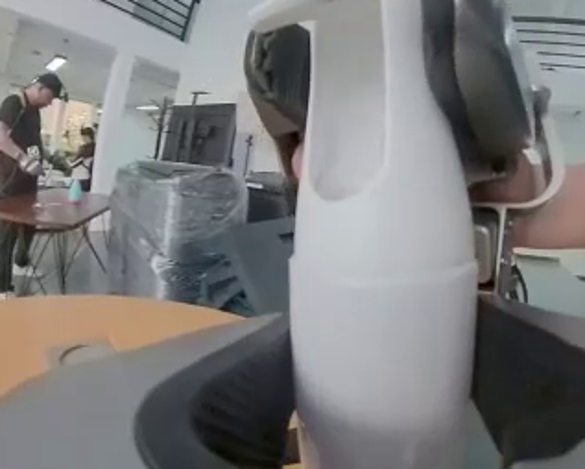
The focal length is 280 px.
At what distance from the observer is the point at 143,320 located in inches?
36.59

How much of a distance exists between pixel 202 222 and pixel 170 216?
189 millimetres

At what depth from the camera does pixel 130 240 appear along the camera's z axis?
1.746 metres

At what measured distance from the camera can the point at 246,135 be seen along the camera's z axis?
3468 millimetres

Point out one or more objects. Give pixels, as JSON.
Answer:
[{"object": "white spray bottle", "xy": [381, 325]}]

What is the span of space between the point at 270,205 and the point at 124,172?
1.148 meters

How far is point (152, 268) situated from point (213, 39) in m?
4.517

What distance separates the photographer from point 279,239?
1.397m

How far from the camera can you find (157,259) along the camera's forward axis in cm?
161.7

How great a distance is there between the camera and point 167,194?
1.584 m

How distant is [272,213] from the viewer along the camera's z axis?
2.491 m

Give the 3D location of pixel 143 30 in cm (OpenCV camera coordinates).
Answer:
(-292.1, -333.9, 409.6)

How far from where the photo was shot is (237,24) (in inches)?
155.82

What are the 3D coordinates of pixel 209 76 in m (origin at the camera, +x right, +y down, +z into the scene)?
(-1.569, -2.601, 4.405)
